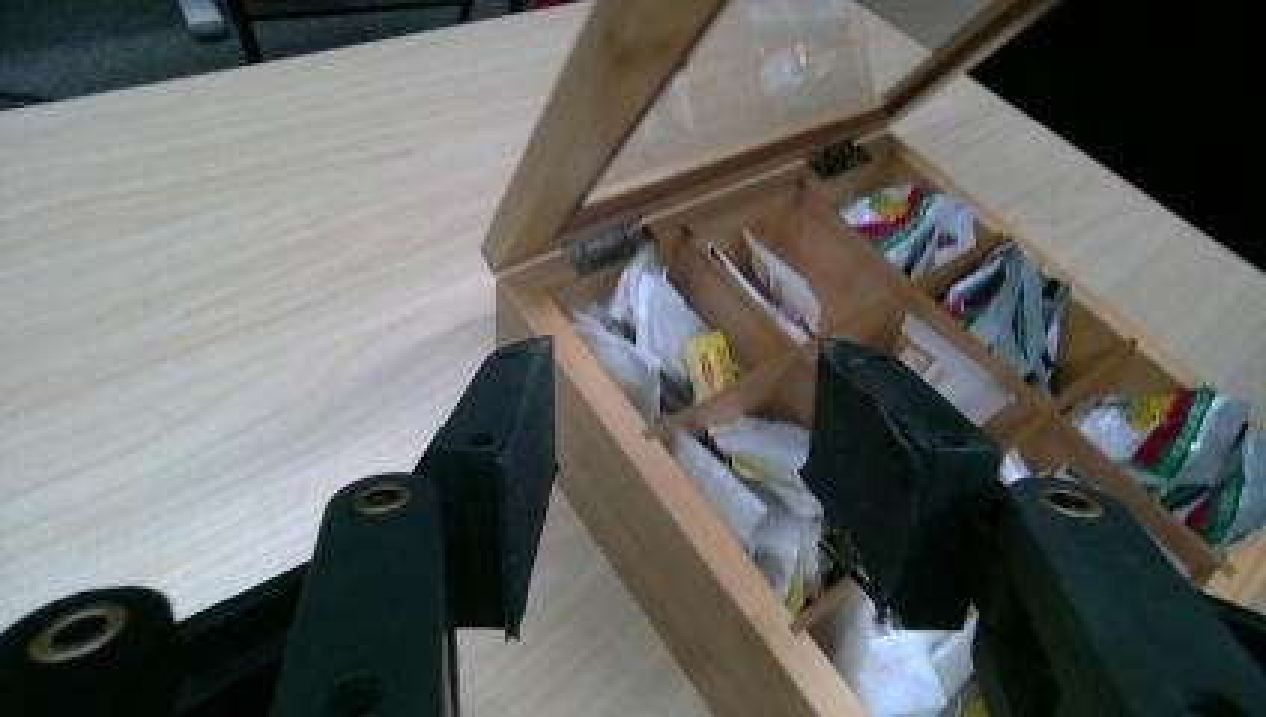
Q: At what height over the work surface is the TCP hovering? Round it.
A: about 16 centimeters
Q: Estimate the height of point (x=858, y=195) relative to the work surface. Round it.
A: about 5 centimeters
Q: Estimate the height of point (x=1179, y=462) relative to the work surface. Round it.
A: about 7 centimeters
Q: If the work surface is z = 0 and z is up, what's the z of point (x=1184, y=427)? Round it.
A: about 7 centimeters
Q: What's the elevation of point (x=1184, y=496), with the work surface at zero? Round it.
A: about 7 centimeters
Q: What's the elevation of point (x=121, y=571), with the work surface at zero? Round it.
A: about 0 centimeters
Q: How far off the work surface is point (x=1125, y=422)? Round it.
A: about 6 centimeters
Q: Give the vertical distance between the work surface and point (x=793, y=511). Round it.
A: about 6 centimeters
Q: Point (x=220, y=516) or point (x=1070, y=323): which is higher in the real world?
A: point (x=1070, y=323)
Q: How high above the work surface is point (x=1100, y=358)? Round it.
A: about 6 centimeters
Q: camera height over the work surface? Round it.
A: about 25 centimeters
